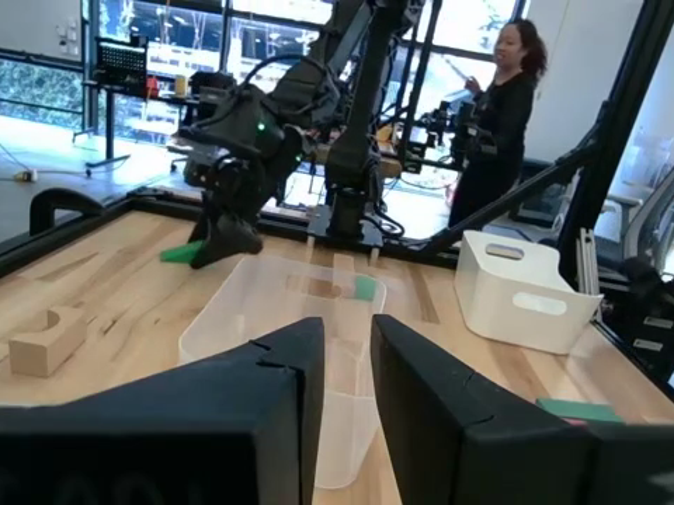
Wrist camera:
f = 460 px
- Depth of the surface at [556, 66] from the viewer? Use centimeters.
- 390.6 cm.
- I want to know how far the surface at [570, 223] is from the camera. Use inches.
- 29.9 in.
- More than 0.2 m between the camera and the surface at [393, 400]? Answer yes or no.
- No.
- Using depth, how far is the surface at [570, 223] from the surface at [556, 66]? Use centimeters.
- 377.2 cm.
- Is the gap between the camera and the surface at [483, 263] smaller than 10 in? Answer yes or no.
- No.
